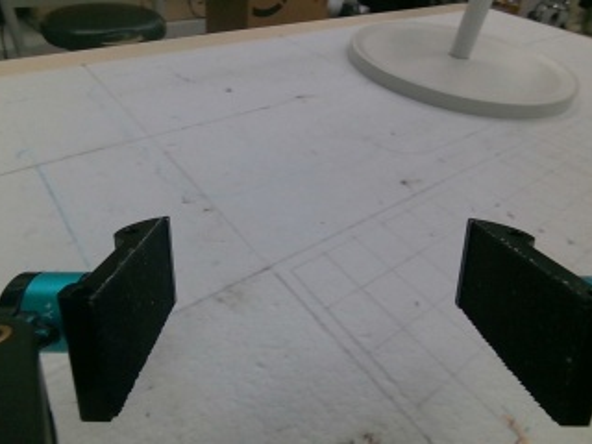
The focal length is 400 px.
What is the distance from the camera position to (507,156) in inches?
10.86

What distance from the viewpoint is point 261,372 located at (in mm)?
138

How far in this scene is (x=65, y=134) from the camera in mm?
235

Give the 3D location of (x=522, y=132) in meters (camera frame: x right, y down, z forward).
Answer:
(0.169, -0.067, 0.306)

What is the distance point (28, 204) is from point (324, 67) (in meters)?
0.269

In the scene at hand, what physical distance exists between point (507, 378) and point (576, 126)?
0.862ft

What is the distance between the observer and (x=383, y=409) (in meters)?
0.134

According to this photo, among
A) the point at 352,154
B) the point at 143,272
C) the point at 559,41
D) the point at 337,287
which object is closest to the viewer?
the point at 143,272

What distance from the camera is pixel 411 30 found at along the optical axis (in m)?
0.442

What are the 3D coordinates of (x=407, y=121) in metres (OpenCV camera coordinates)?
(0.082, -0.074, 0.299)

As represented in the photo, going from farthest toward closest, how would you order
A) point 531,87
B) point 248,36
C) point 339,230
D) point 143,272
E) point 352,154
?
1. point 248,36
2. point 531,87
3. point 352,154
4. point 339,230
5. point 143,272

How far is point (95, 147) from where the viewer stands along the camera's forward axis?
22.8cm

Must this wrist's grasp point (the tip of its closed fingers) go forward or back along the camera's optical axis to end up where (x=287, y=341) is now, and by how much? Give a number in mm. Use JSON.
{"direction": "forward", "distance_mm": 35}

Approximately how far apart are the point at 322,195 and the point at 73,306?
0.165 meters

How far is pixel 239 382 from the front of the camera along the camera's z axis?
13.4 cm

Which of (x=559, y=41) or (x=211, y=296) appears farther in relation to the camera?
(x=559, y=41)

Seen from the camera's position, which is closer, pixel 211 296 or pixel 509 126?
pixel 211 296

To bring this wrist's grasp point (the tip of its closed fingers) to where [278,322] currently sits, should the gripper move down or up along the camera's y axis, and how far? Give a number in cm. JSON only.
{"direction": "down", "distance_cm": 3.1}

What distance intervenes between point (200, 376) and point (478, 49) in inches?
16.69

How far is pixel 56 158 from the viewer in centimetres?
21.5

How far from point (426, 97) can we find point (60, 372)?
12.15 inches

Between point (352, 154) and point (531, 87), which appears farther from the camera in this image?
point (531, 87)

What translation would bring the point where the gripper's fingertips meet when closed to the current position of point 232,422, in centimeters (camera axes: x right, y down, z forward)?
(-2.4, 5.5, 1.0)

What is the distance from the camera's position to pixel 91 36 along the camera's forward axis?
93.5 cm

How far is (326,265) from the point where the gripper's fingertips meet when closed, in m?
0.068

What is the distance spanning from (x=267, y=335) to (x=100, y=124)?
18.2 centimetres

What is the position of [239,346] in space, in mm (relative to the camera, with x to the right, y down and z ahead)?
(-21, 45, 144)
